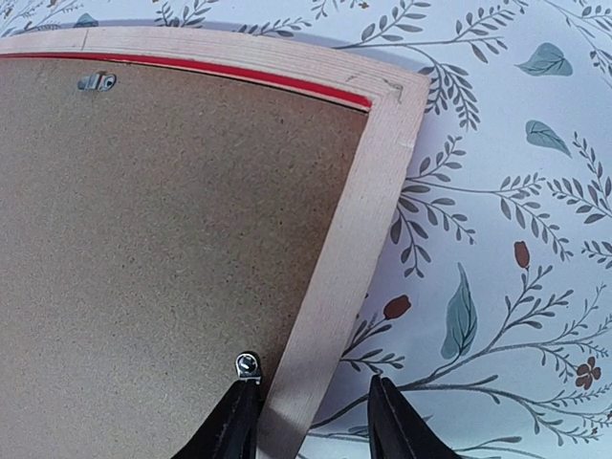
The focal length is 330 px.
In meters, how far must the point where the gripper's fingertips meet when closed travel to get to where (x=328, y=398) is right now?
0.016

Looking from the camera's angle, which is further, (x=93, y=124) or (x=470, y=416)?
(x=93, y=124)

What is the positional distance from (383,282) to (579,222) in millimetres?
83

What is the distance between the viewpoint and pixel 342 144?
0.350 feet

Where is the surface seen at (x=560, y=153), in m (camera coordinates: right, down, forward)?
(0.100, -0.030, 0.100)

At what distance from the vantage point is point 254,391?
0.094m

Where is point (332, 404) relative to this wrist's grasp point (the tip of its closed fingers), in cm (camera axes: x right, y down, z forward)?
(0.7, 1.1, 1.2)

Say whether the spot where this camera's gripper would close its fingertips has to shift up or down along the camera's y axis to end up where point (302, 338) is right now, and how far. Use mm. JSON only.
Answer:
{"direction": "up", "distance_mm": 19}

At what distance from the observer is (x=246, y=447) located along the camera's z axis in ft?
0.270

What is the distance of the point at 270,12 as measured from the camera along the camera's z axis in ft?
0.405

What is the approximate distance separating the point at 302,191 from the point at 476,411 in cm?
10.3

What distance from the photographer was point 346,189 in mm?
98

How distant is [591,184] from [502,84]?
0.055 m

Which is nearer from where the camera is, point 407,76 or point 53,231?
point 407,76

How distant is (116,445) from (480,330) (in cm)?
15.9

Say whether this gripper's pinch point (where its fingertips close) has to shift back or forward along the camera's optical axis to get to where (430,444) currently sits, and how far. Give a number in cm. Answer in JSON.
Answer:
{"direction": "back", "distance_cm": 3.7}

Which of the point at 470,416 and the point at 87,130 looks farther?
the point at 87,130

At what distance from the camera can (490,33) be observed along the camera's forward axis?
108 mm

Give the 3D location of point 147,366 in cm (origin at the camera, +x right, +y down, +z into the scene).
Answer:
(-6.1, 5.3, 10.7)

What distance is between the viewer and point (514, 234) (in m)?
0.101

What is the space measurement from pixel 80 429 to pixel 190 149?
142 millimetres

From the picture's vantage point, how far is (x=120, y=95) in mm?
120

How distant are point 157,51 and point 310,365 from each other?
0.134m

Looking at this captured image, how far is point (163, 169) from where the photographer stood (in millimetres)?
113

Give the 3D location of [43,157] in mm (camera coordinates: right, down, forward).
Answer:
(-134, -36, 125)
